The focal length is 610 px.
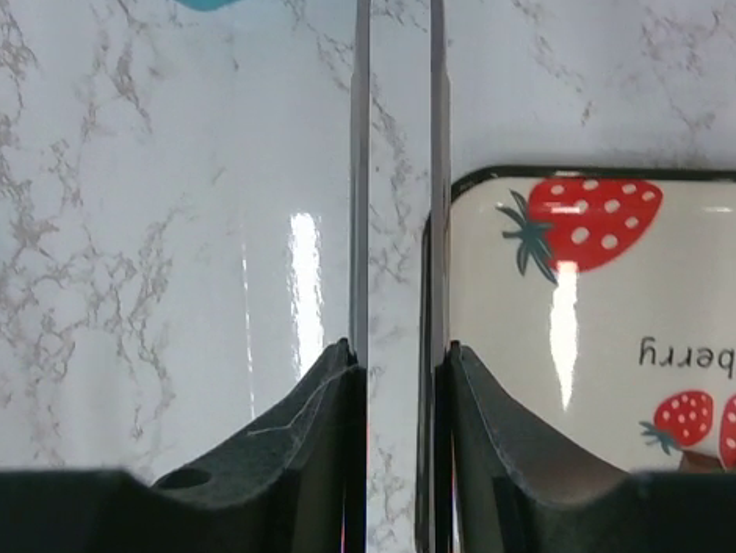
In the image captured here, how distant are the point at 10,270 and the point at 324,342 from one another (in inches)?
8.74

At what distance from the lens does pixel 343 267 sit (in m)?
0.37

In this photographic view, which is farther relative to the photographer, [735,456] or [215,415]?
[215,415]

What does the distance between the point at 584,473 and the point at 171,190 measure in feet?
1.18

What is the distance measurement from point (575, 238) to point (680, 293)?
66 mm

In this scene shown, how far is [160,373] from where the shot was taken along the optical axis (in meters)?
0.41

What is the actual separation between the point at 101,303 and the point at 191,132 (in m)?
0.13

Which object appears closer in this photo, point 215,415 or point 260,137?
point 260,137

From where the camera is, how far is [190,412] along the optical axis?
1.355ft

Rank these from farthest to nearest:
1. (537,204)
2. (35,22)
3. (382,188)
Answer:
(35,22) → (382,188) → (537,204)

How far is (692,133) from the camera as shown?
12.52 inches

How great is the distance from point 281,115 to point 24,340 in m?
0.24

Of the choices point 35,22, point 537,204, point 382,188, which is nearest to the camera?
point 537,204

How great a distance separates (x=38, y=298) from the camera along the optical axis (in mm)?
424

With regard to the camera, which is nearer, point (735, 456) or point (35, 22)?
point (735, 456)

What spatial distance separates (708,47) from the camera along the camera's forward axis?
310 millimetres

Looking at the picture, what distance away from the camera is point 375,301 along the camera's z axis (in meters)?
0.37

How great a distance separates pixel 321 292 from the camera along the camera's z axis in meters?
0.38

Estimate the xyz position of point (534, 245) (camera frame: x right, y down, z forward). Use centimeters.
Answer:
(9.5, -1.8, 34.2)

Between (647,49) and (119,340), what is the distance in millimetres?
367

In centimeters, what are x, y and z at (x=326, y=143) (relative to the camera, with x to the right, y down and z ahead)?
(-2.4, -7.8, 36.3)

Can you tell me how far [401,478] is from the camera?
0.39 m

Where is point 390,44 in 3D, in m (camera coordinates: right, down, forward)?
(0.013, -0.131, 0.346)
